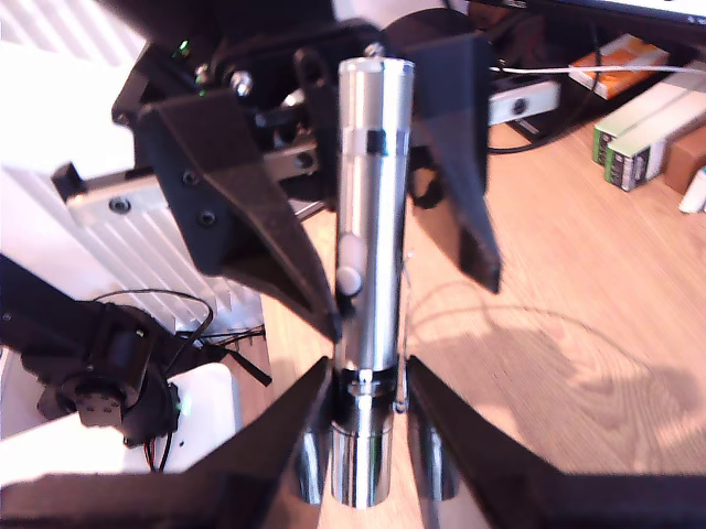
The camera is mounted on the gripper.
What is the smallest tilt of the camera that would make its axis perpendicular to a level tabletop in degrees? 43 degrees
